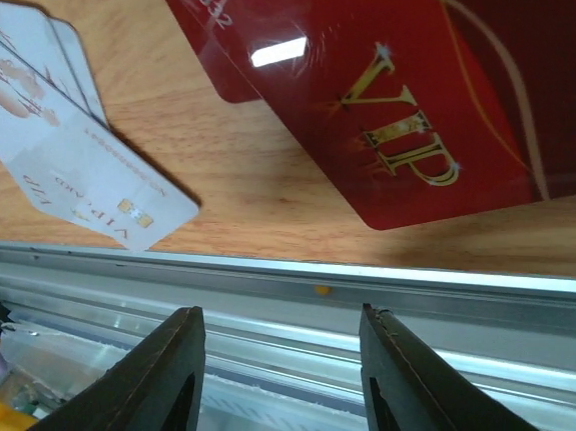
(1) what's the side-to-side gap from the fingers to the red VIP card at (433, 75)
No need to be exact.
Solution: Roughly 2 centimeters right for the red VIP card at (433, 75).
